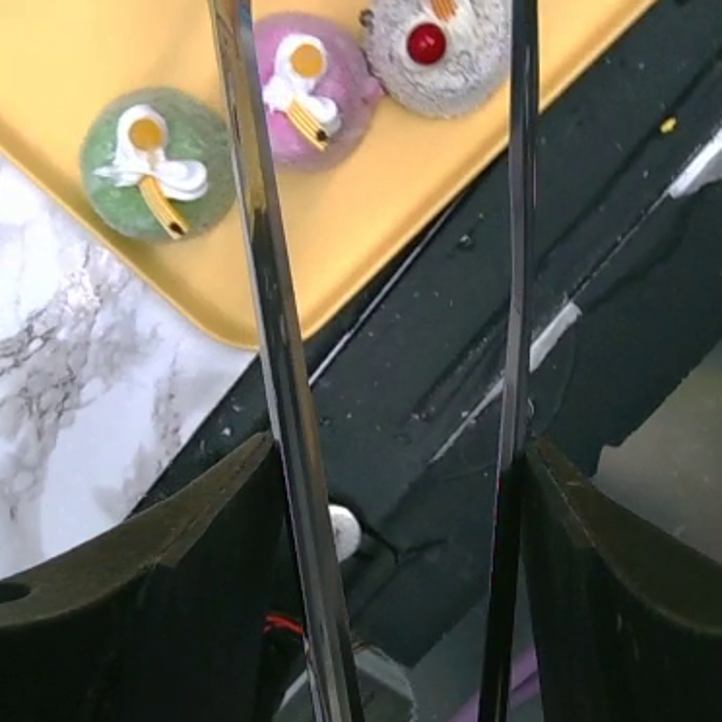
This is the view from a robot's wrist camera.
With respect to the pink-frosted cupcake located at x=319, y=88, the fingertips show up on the right side of the frame.
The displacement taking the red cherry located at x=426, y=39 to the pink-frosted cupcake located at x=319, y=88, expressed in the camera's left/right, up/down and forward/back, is 4 cm to the left, 1 cm down and 1 cm forward.
